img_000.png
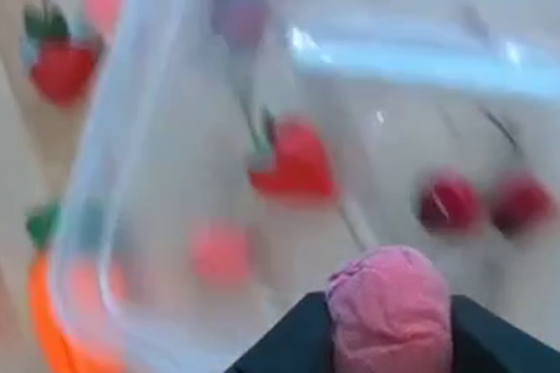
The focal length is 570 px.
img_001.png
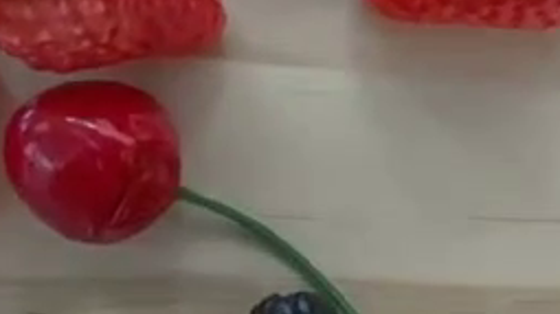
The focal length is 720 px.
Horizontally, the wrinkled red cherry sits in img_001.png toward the left.
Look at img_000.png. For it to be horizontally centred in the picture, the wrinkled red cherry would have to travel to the left.
